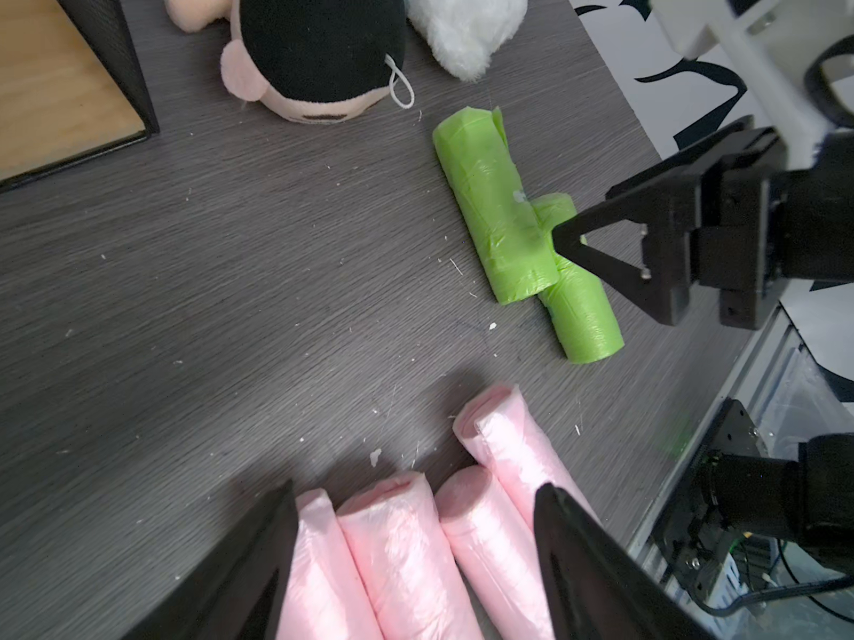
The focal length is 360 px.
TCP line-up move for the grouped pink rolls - 0.3 cm left, 10.6 cm down
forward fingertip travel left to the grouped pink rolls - 5.2 cm
